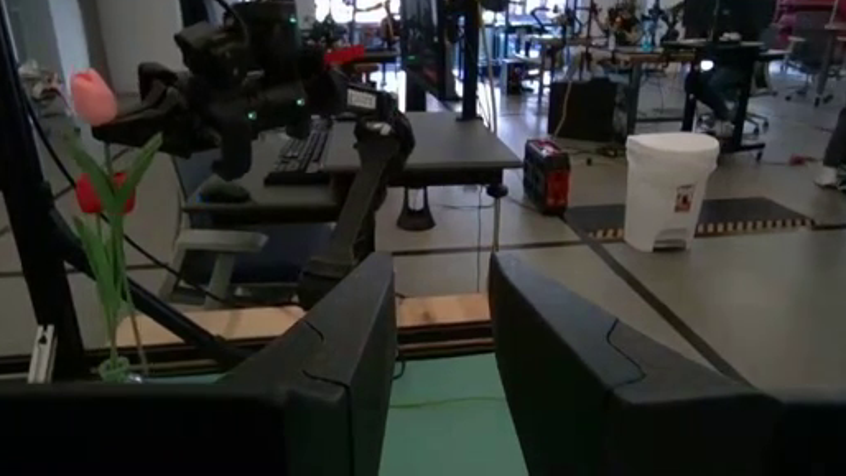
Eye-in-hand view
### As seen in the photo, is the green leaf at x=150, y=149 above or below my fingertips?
above

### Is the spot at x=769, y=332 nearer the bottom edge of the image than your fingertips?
yes

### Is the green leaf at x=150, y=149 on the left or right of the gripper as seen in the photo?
left

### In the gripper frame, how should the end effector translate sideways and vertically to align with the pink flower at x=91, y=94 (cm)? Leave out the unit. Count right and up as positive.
[-25.8, -3.0]

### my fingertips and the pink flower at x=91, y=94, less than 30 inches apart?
yes

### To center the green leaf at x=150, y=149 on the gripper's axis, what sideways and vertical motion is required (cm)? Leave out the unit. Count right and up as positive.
[-22.1, -8.0]

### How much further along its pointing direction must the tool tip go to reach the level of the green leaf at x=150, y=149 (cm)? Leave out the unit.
34.5

